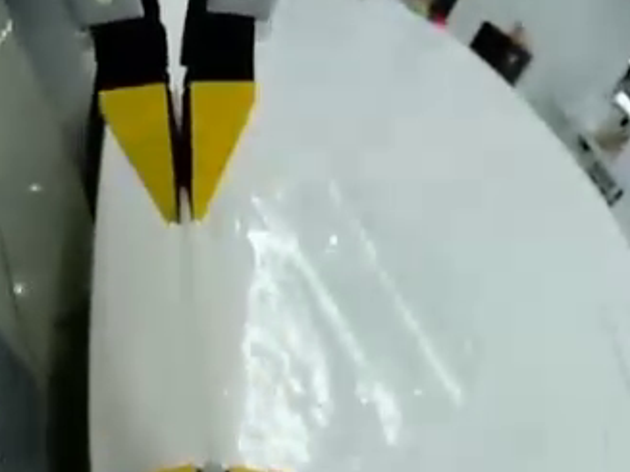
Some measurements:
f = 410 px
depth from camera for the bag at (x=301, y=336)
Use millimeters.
About 206 mm
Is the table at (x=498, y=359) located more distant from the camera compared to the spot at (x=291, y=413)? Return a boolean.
True
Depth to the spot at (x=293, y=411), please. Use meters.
About 0.177 m
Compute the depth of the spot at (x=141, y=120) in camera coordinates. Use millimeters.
About 114 mm
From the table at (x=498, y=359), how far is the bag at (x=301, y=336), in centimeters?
About 16.6 cm
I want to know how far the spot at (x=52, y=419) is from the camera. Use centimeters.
About 13.1 cm
